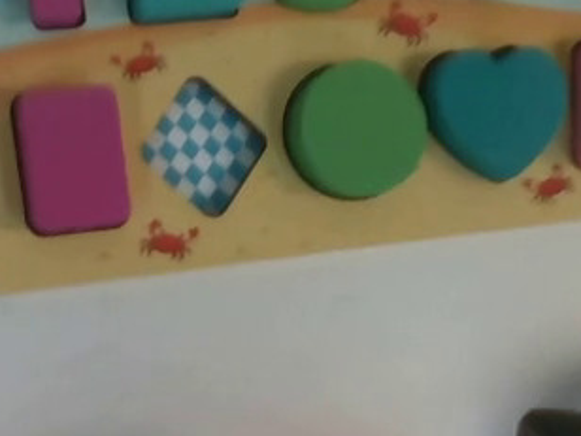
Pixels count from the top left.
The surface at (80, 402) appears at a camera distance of 0.280 meters.
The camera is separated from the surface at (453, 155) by 0.316 meters.
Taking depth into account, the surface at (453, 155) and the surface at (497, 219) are 0.022 meters apart.
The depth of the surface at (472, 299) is 0.315 meters.
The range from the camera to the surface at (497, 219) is 0.322 meters.
